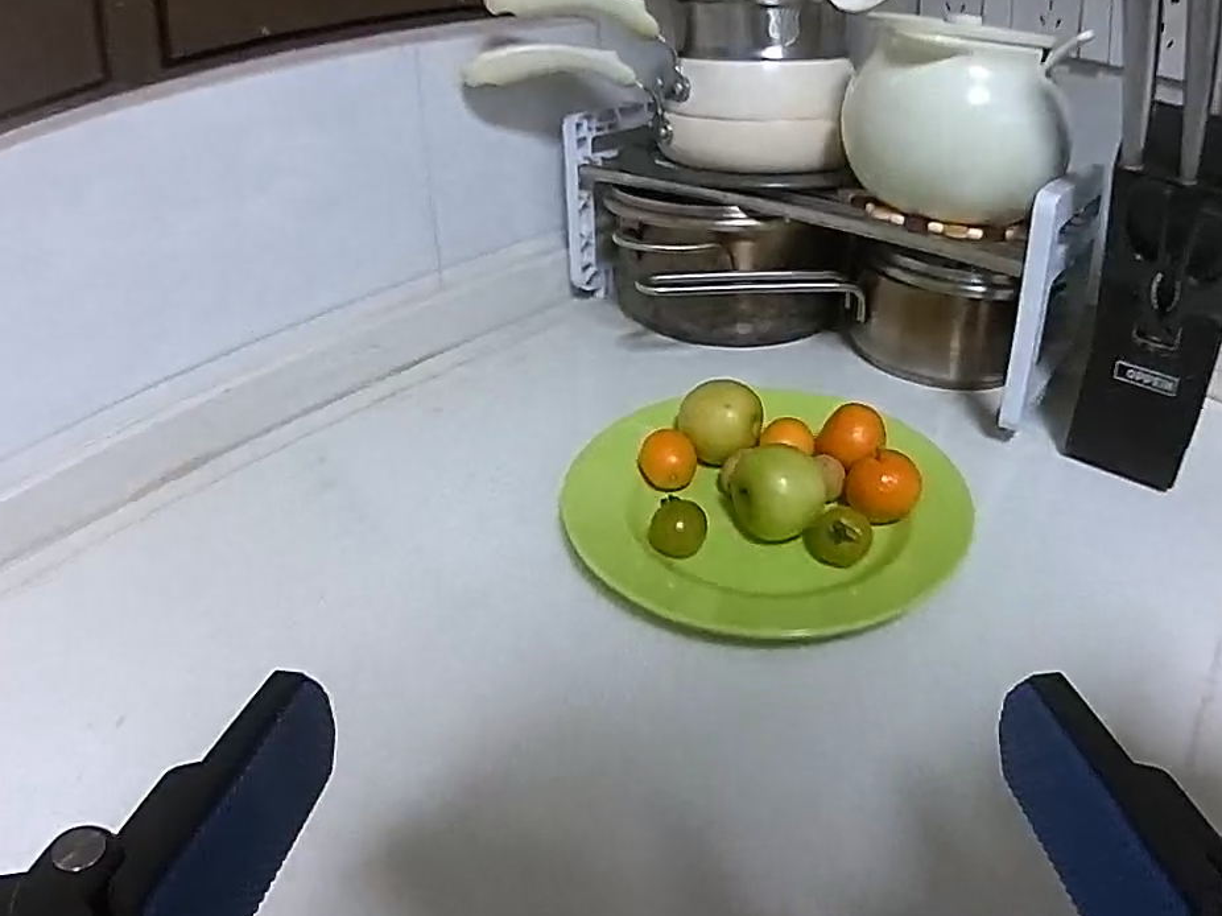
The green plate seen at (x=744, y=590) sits 38.5 centimeters from the camera.
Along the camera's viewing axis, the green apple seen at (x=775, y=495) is 40.4 centimeters out.
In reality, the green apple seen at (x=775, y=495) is 4.6 centimeters wide.
